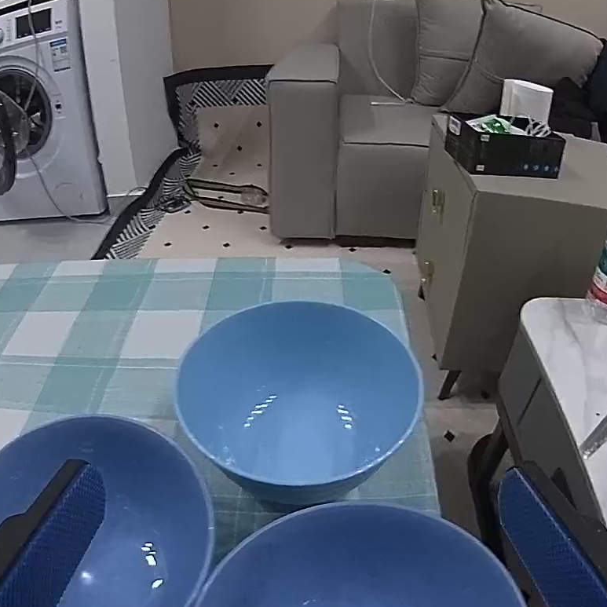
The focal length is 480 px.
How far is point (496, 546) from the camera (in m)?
0.722
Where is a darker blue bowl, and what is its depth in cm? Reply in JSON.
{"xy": [137, 579], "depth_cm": 27.4}
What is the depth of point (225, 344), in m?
0.364
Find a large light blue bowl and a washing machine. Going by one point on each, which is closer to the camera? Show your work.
Large light blue bowl: pixel (299, 399), depth: about 38.6 cm
Washing machine: pixel (15, 69), depth: about 124.5 cm
Depths: 38.6 < 124.5
Answer: large light blue bowl
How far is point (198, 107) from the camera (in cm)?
187.6
